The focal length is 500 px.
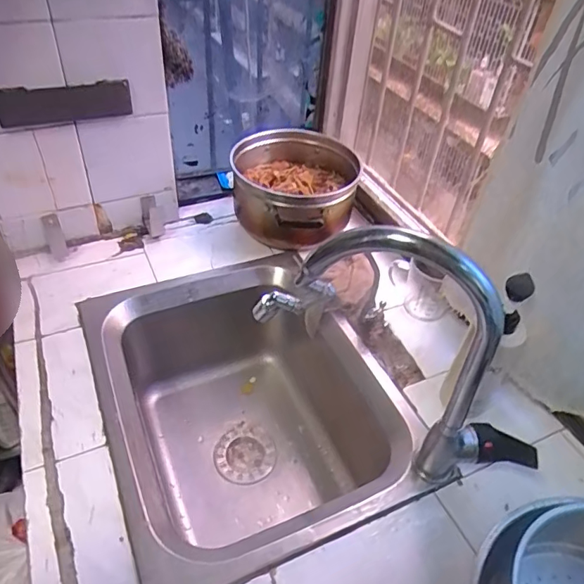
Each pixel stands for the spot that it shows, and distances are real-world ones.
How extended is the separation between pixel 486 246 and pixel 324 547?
431 mm

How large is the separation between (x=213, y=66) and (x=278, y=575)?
0.869 meters

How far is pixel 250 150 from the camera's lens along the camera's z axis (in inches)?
38.30

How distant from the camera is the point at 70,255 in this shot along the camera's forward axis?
0.888m

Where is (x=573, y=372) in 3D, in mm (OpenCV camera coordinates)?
(350, 100, 622)

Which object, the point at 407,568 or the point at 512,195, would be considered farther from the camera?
the point at 512,195

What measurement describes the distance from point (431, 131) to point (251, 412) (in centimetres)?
66.0

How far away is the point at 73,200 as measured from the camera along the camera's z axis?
0.858m

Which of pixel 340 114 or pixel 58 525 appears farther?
pixel 340 114

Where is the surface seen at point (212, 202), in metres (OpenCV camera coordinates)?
(-0.166, -0.187, 1.050)

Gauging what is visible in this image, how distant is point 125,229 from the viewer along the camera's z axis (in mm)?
941

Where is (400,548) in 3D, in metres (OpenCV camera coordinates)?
(0.124, 0.294, 0.572)

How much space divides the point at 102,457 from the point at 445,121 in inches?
32.70

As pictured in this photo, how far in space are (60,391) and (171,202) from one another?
1.437 ft

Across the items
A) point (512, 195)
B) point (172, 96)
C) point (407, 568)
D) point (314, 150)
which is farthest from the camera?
point (314, 150)

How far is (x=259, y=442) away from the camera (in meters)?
0.893

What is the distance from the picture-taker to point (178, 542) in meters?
0.569

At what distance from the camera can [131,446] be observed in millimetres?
649

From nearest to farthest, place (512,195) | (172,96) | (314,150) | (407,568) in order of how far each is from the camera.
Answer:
(407,568), (512,195), (172,96), (314,150)

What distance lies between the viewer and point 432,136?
1.012 meters

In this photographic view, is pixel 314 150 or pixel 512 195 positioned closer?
pixel 512 195

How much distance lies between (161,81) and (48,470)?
0.664 meters

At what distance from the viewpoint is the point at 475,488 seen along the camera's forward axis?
63.2 cm
